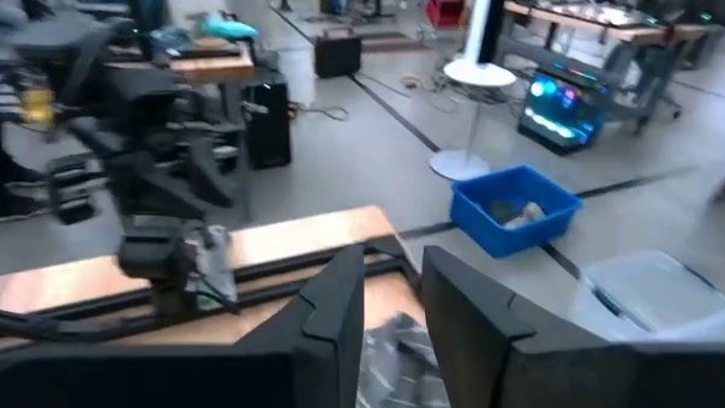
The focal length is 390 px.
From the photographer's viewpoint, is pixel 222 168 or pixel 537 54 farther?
pixel 537 54

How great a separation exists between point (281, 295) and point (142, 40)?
148.5 centimetres

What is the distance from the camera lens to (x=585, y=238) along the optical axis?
82.83 inches

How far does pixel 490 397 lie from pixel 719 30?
154.48 inches

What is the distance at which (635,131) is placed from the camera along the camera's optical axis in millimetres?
3219

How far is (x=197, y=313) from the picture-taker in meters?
0.586

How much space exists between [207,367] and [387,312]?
60.2 cm

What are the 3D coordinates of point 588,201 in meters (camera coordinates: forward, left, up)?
(2.392, -1.380, 0.019)

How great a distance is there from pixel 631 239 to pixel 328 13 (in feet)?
15.968

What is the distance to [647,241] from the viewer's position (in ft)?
6.917

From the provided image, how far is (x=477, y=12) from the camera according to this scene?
2.088 meters

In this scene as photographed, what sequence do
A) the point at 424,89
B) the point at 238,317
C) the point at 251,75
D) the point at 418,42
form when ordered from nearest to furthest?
the point at 238,317 < the point at 251,75 < the point at 424,89 < the point at 418,42

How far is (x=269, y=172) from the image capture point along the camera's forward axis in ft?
8.246

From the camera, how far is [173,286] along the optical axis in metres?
0.545

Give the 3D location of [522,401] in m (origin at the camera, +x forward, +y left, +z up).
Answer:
(0.056, -0.023, -0.028)

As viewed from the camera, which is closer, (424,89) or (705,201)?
(705,201)

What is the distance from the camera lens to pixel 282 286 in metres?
0.635

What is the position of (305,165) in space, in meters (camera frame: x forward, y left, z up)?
(2.601, 0.383, 0.262)

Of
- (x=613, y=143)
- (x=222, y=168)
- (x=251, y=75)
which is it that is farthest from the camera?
(x=613, y=143)

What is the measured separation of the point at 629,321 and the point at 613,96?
1932 mm

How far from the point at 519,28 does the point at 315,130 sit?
221.4cm

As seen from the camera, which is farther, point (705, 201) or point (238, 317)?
point (705, 201)

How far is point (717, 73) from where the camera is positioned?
14.015 feet
